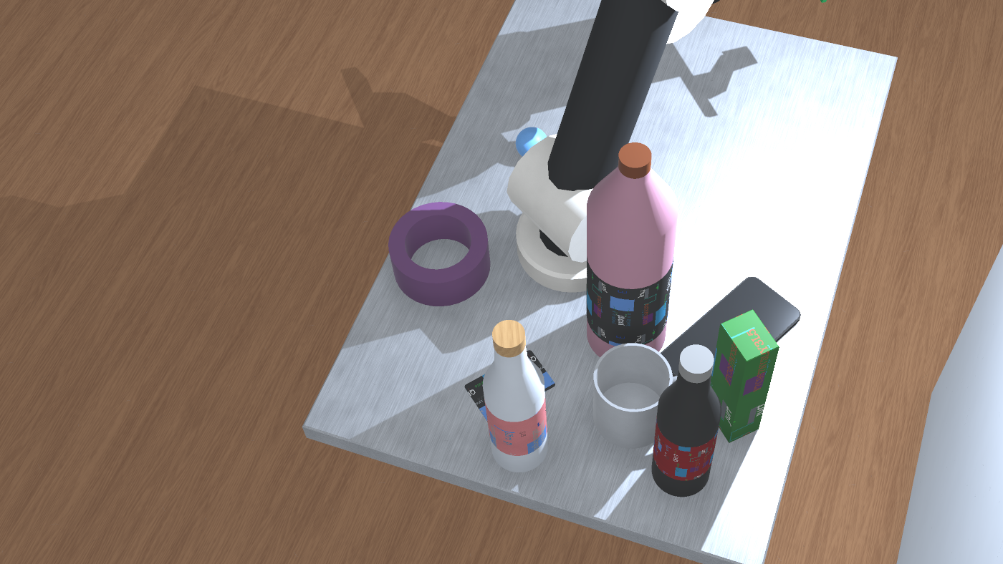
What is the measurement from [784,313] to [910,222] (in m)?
1.144

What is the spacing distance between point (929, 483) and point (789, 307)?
2.227ft

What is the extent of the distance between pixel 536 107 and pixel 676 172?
203 mm

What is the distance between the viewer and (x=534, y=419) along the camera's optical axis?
123.0 cm

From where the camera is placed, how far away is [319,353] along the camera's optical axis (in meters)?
2.337

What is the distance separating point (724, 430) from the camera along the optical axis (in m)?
1.318

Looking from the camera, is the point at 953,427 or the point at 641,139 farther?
the point at 953,427

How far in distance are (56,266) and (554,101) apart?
1.308m

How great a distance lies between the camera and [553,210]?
1348 millimetres

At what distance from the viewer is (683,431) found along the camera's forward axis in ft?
3.855

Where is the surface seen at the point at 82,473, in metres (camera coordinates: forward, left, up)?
(2.226, 0.742, -0.339)

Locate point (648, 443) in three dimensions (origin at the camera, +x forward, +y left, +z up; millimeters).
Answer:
(1323, -155, -170)

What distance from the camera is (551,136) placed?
138.1 cm

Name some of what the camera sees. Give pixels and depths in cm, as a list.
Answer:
- mug (631,389): 136.0 cm

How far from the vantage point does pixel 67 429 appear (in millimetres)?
2277

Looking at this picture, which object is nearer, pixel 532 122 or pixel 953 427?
pixel 532 122

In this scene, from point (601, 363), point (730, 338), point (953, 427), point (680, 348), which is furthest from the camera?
point (953, 427)

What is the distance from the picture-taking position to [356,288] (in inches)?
95.00
